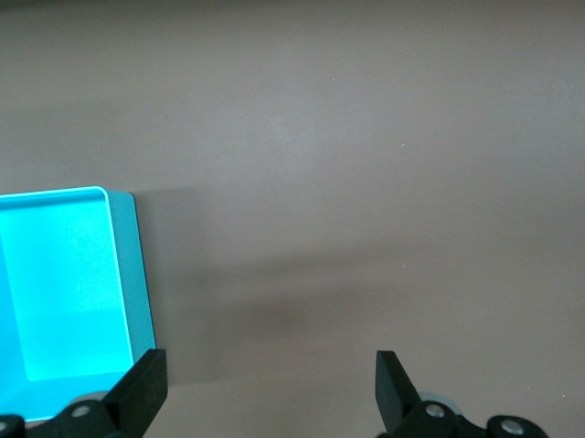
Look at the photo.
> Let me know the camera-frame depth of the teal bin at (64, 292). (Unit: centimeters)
55.0
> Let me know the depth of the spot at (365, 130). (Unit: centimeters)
53.0
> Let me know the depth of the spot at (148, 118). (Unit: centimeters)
52.3
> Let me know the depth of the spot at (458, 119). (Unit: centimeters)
53.1
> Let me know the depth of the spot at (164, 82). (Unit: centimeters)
51.7
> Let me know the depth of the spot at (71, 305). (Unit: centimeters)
55.3
